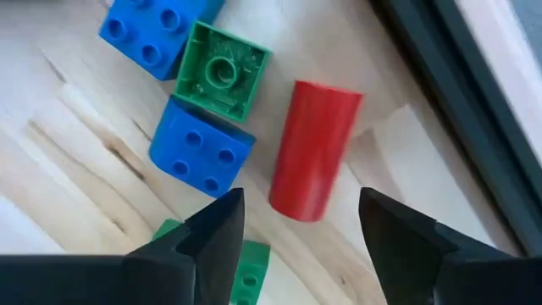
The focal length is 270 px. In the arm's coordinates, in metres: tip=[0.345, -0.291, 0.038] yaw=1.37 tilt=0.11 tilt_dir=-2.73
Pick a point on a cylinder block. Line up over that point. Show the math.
Cylinder block: at (313, 148)
Going straight down, the gripper lands at: (300, 189)
Gap right in the picture ~ 0.004 m
Gap up in the picture ~ 0.018 m
Picture right, in the arm's axes = (cos(yaw), sin(yaw)) = (cos(1.37), sin(1.37)) = (0.199, 0.980)
Picture up, in the arm's axes = (-sin(yaw), cos(yaw)) = (-0.980, 0.199)
Move = gap right * picture right + gap up * picture up = 0.004 * (0.199, 0.980) + 0.018 * (-0.980, 0.199) = (-0.017, 0.008) m
Goal = tip + move = (0.345, -0.291) + (-0.017, 0.008) = (0.328, -0.283) m
Length of the move = sqrt((-0.017)**2 + 0.008**2) = 0.019 m
Already lined up (within 0.02 m)? 0.019 < 0.02, so yes
